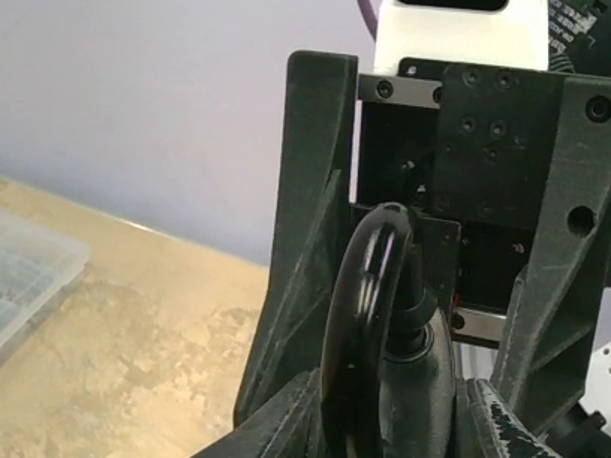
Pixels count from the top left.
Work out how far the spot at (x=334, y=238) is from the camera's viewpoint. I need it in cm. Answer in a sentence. The spot at (x=334, y=238) appears at a camera distance of 19.3 centimeters.
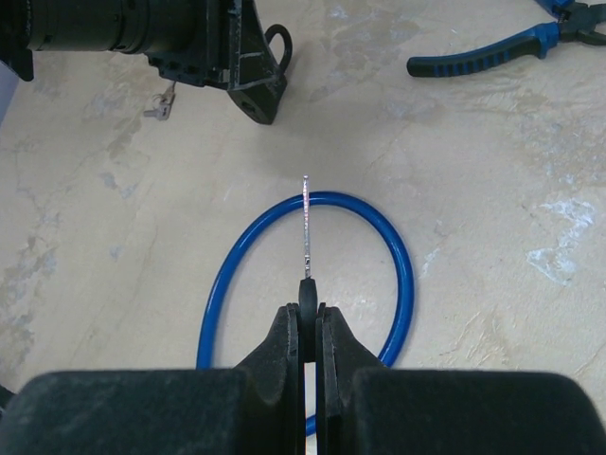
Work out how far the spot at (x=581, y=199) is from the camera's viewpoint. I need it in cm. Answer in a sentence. The spot at (x=581, y=199) appears at a camera distance of 27.0 centimeters.
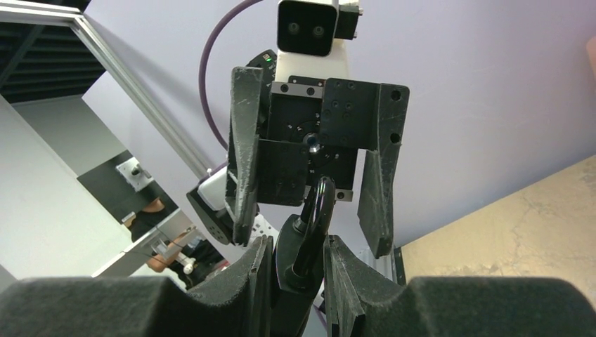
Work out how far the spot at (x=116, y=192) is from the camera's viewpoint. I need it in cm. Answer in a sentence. The spot at (x=116, y=192) appears at a camera distance of 113.8 centimeters.
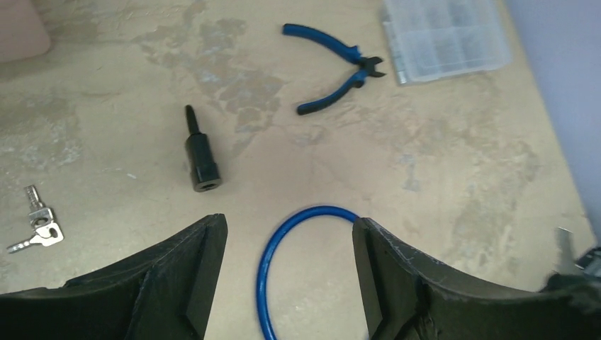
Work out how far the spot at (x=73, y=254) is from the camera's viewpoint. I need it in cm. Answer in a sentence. The spot at (x=73, y=254) appears at a camera distance of 28.9 centimeters.
